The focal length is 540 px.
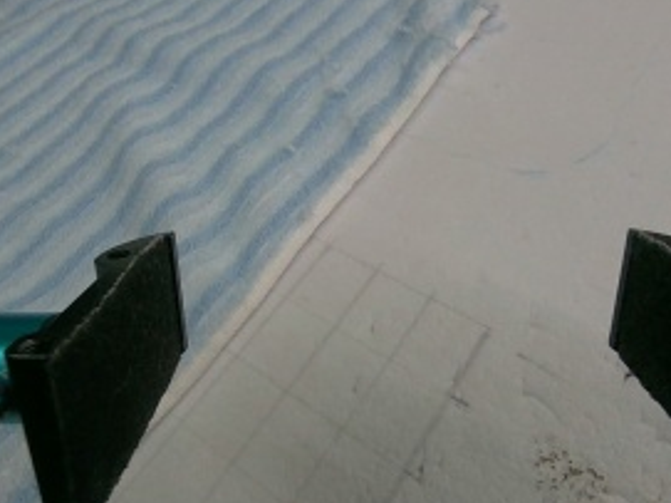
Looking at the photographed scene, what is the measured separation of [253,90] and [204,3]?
0.084 metres

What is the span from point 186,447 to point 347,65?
0.170 meters

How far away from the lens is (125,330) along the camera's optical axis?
81 mm

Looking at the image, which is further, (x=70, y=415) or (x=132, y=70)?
(x=132, y=70)

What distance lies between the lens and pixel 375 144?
0.683 ft

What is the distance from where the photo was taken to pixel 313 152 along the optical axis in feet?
0.686

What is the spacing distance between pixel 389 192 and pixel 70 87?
164 millimetres

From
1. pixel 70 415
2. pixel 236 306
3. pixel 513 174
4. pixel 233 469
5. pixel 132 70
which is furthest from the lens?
pixel 132 70

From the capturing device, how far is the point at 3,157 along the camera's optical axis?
22.6 centimetres

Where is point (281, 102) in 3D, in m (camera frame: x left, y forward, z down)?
(0.023, 0.228, -0.063)

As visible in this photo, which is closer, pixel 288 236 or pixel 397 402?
pixel 397 402

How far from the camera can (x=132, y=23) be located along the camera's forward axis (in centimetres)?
27.9

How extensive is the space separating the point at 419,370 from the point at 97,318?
101 millimetres

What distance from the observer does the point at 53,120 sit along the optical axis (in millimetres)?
238

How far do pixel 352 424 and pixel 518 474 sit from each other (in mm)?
44

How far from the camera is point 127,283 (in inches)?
3.25

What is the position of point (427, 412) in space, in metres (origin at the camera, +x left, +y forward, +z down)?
(-0.025, 0.147, 0.044)

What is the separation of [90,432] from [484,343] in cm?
11.4

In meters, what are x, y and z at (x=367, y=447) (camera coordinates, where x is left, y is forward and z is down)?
(-0.009, 0.143, 0.052)

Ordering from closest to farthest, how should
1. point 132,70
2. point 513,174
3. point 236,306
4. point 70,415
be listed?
point 70,415
point 236,306
point 513,174
point 132,70

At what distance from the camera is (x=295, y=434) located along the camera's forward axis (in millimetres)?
147

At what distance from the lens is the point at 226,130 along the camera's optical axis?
0.222 metres

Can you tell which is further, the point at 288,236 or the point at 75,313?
the point at 288,236
